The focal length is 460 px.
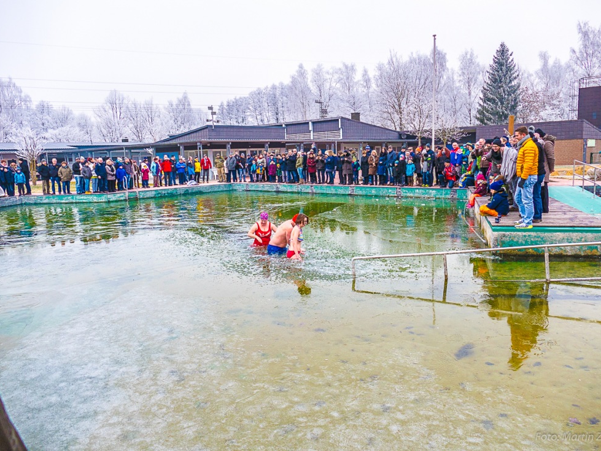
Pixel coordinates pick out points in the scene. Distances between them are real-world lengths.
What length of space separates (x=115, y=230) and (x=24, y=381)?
894cm

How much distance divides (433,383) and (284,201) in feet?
49.0

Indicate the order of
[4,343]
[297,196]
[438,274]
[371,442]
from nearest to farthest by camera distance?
[371,442] → [4,343] → [438,274] → [297,196]

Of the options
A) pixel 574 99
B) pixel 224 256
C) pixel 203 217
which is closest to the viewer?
pixel 224 256

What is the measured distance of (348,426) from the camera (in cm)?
365

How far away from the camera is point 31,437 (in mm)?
3698

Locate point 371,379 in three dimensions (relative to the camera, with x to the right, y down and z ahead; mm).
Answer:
(675, 1469, 4357)

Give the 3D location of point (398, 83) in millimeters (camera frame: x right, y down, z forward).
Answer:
(9610, -13837, 44559)

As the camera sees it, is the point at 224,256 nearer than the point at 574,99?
Yes

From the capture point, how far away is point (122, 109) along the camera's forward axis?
75365mm

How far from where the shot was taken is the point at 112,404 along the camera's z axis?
411cm

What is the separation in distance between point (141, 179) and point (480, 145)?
64.7ft

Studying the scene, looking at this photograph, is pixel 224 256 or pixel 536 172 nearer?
pixel 536 172

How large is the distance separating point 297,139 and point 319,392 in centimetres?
3468

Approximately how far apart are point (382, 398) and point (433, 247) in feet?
19.7

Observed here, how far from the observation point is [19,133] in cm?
5554

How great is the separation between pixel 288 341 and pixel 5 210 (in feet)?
61.1

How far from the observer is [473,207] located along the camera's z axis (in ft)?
44.5

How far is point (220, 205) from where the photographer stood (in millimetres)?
18440

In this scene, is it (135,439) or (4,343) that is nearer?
(135,439)

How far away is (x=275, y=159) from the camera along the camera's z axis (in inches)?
957

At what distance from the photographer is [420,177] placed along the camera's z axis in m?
20.0

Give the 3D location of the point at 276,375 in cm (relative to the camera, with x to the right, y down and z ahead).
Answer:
(-24, 148, 452)
